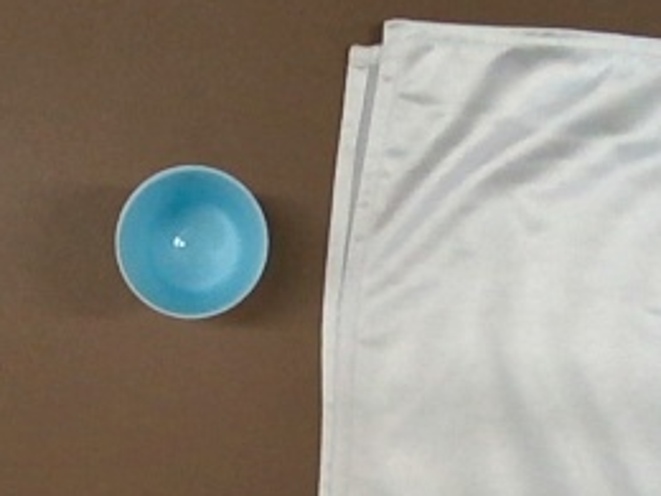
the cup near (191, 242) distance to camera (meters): 0.575
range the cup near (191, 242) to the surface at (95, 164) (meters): 0.073
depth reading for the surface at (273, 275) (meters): 0.586
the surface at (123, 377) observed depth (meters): 0.574
